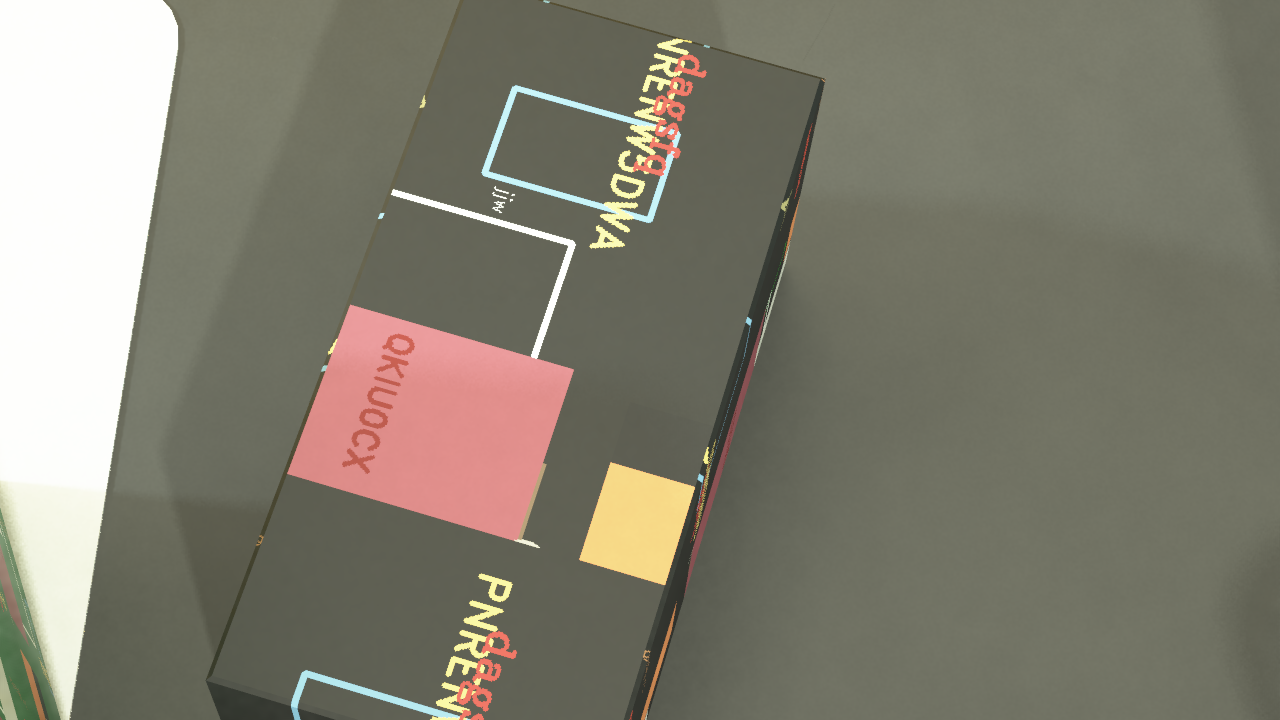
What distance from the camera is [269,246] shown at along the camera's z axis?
0.51m

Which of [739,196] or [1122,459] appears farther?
[1122,459]

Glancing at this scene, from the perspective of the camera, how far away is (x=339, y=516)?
41.3 centimetres

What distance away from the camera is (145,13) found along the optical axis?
530 millimetres

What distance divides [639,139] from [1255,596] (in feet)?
0.48

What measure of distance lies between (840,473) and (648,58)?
9.5cm

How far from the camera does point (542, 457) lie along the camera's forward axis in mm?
419

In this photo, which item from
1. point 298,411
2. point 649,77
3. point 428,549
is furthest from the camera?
point 298,411

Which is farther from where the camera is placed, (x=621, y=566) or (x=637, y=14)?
(x=637, y=14)

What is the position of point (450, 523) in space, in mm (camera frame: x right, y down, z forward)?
(-29, 25, 414)

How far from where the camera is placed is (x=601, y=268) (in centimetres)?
43.2

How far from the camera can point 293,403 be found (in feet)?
1.64

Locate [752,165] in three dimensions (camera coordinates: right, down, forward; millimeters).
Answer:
(18, -32, 440)

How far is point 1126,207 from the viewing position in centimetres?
52.3

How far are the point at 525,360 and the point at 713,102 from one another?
0.184 ft

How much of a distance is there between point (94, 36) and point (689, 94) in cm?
14.3

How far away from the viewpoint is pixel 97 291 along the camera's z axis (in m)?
0.51

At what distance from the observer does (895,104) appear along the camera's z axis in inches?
20.86

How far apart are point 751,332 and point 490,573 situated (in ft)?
0.21

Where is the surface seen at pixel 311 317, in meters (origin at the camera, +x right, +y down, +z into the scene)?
(-0.062, -0.008, 0.507)

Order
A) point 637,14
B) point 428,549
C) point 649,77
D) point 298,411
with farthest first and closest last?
point 637,14 → point 298,411 → point 649,77 → point 428,549

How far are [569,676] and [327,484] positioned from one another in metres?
0.05
